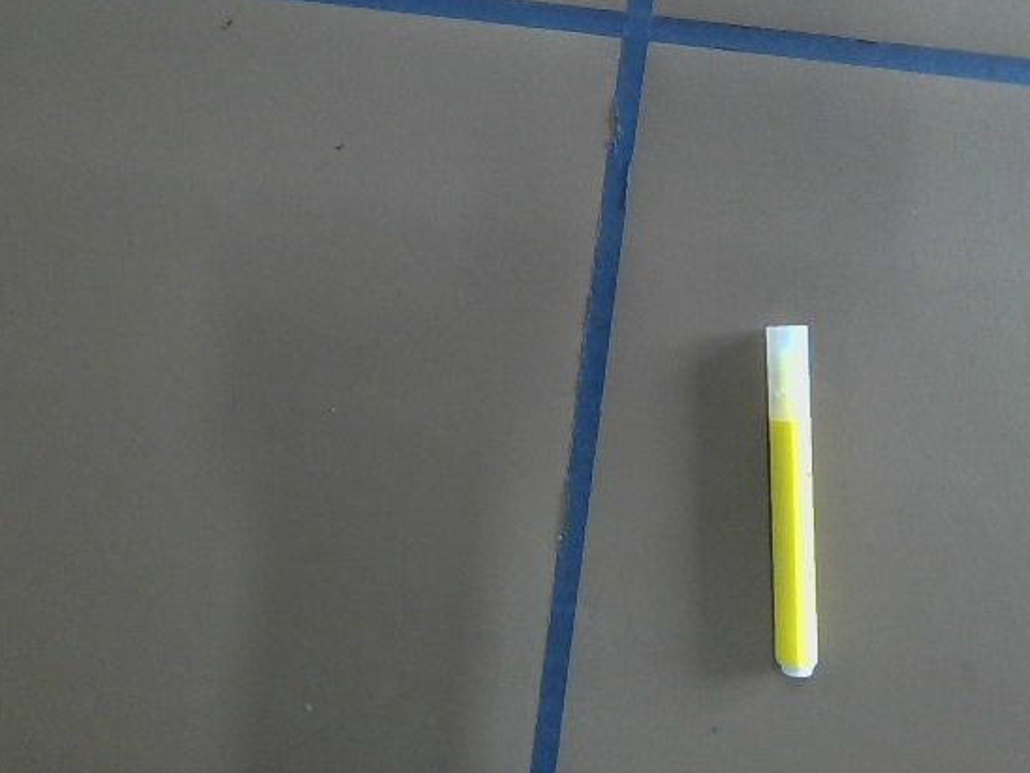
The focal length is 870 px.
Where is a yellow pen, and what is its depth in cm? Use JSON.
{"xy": [792, 521], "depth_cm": 33.3}
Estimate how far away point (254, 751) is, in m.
0.34
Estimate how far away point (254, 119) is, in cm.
34.4
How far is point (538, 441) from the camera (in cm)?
34.2
